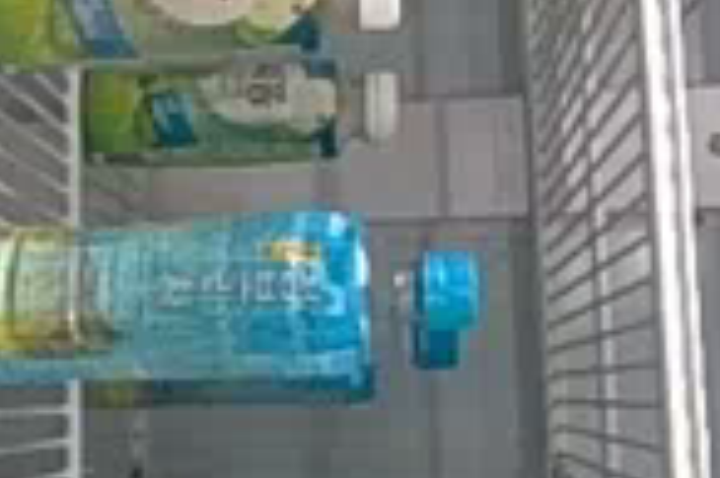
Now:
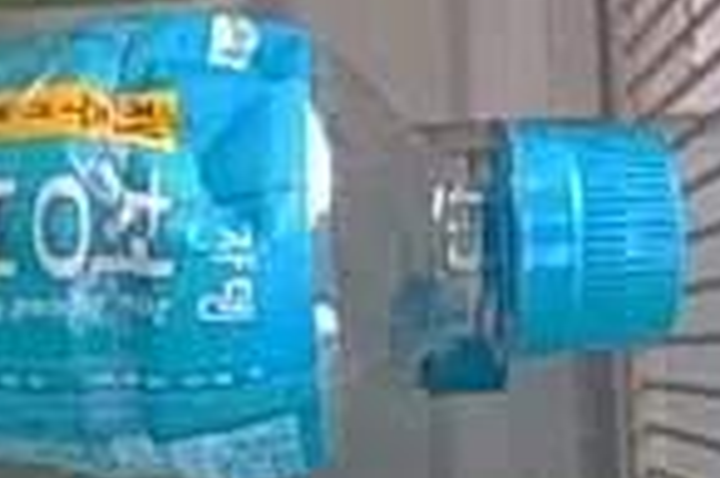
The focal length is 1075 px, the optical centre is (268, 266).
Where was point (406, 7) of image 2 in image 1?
[412, 145]
